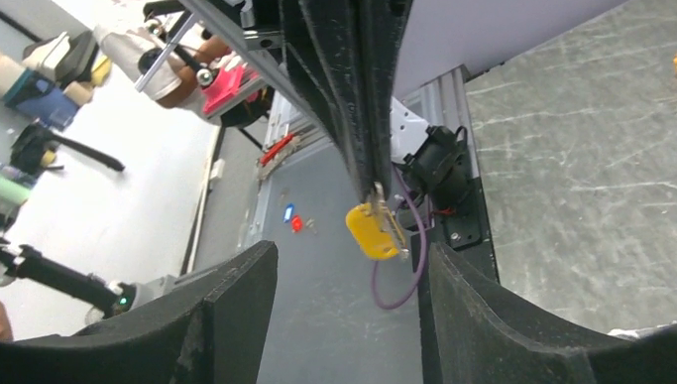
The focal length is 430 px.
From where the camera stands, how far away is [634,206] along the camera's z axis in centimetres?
49.4

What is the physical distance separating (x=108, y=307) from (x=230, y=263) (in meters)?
1.009

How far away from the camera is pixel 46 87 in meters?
2.580

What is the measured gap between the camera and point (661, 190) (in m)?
0.484

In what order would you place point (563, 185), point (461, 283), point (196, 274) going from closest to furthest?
point (461, 283) < point (563, 185) < point (196, 274)

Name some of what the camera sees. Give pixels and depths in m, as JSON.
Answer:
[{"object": "yellow key", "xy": [371, 234], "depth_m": 0.202}]

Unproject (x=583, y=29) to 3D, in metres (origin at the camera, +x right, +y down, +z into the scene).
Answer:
(0.411, -0.273, 0.693)

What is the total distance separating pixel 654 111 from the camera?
0.539m

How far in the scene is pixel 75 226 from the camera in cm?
235.7

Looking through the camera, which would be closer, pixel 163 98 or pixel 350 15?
pixel 350 15

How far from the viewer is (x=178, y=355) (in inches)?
2.92

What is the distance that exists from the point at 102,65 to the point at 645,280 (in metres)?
3.136

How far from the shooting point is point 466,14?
2.441 ft

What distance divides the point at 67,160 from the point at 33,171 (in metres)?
0.170

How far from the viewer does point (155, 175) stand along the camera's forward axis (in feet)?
9.291

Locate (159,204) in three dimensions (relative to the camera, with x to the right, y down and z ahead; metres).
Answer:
(-1.120, 0.082, 2.770)

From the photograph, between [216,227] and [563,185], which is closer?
[563,185]

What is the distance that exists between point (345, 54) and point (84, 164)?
2.771 m
